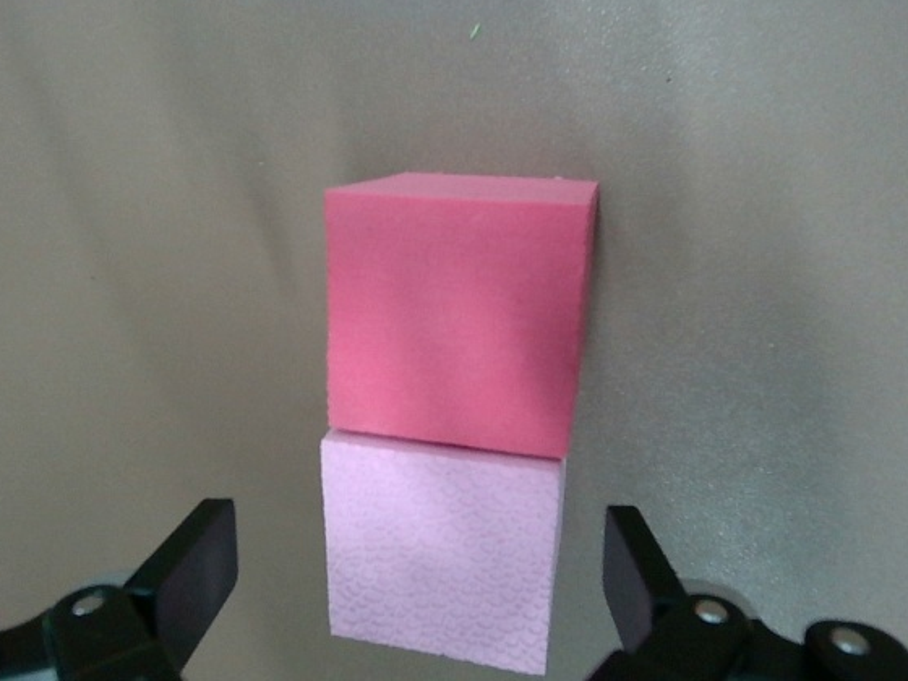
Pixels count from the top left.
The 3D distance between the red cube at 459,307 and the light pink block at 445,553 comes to 6.4 centimeters.
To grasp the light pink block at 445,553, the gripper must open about 5.9 centimeters.
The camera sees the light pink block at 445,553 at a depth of 15.7 centimeters.
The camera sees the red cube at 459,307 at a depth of 14.2 centimeters.
